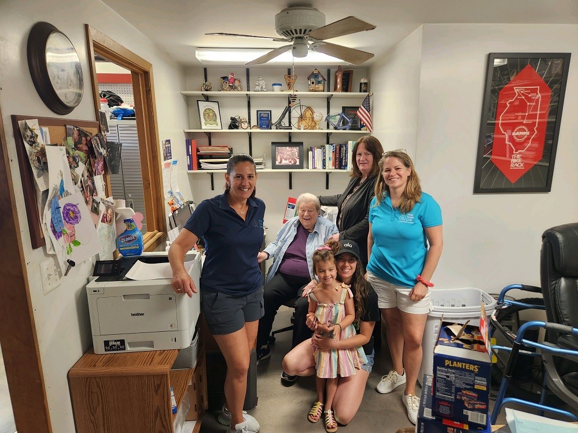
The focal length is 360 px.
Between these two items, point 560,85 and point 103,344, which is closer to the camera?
point 103,344

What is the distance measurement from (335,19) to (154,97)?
1428 mm

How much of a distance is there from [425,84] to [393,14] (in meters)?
0.54

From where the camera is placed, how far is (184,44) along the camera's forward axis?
283 centimetres

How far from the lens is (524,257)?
9.20 ft

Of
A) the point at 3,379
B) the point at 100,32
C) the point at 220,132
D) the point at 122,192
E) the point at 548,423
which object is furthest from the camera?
the point at 220,132

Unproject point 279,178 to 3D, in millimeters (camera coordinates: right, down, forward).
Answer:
(-105, -428, 4066)

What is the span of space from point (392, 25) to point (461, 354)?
2.16 meters

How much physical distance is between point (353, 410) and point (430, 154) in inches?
70.3

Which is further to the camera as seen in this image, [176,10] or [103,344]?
[176,10]

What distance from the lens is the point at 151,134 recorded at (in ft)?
8.91

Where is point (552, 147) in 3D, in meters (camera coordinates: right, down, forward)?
(1.92, -0.50, 2.61)

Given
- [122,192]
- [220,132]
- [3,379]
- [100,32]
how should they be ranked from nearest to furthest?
1. [100,32]
2. [3,379]
3. [122,192]
4. [220,132]

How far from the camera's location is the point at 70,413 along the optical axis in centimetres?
150

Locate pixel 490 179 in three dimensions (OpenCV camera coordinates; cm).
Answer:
(149, -27, 264)

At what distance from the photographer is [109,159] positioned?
6.13ft

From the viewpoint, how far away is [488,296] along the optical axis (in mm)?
2597

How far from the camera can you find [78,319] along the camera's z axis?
1.58 metres

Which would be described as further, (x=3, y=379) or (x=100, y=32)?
(x=3, y=379)

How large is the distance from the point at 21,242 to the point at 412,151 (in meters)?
2.40

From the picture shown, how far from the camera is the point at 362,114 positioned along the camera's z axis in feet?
12.0

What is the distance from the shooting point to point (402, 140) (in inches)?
113

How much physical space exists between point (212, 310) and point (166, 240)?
132cm
